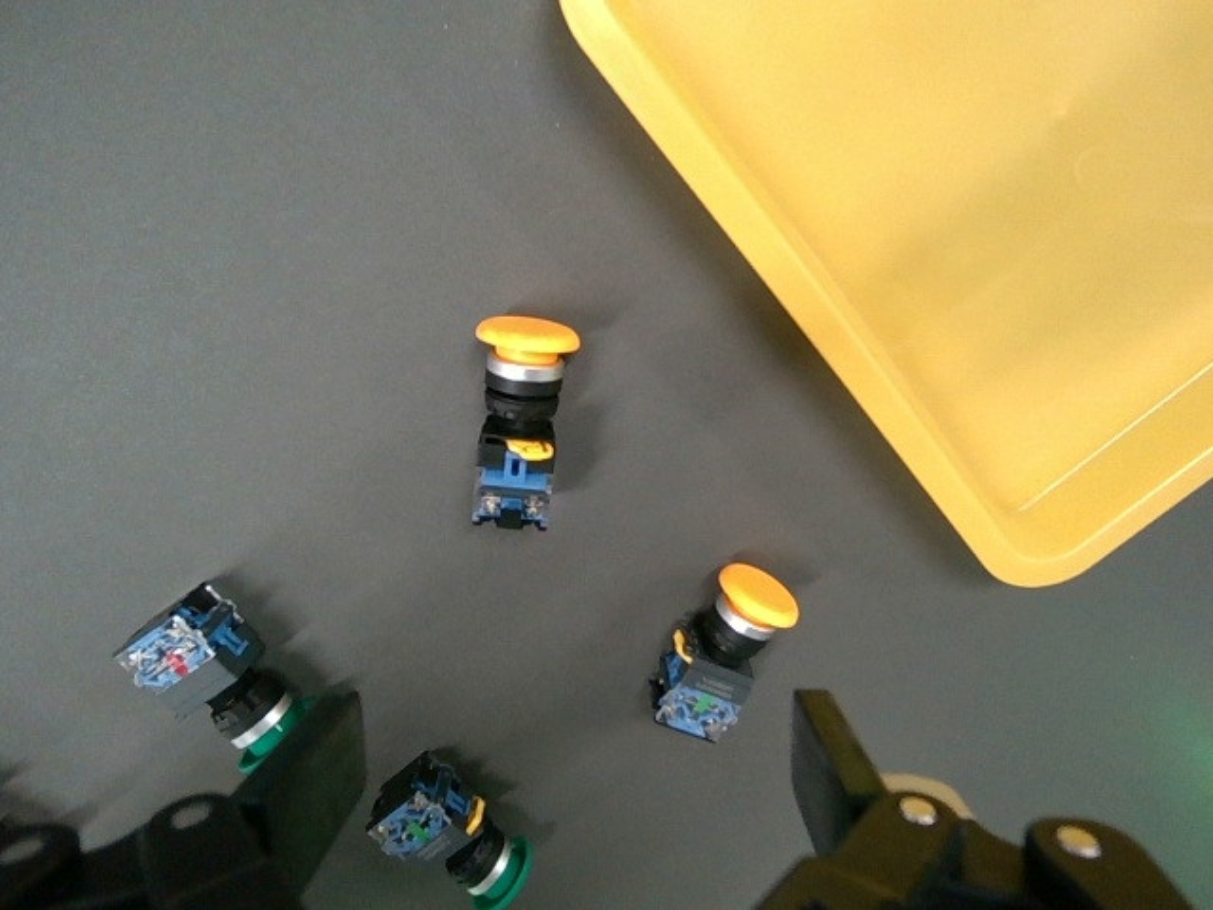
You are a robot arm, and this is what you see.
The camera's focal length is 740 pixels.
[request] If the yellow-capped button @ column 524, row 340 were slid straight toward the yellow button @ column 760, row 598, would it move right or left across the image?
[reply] Right.
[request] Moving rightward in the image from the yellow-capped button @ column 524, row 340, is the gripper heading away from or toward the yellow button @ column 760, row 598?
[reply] Toward.
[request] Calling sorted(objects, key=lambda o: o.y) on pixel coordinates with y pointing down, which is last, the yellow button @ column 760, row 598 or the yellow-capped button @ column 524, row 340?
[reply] The yellow button.
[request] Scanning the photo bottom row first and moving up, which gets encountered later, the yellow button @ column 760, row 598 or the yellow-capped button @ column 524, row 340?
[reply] The yellow-capped button.
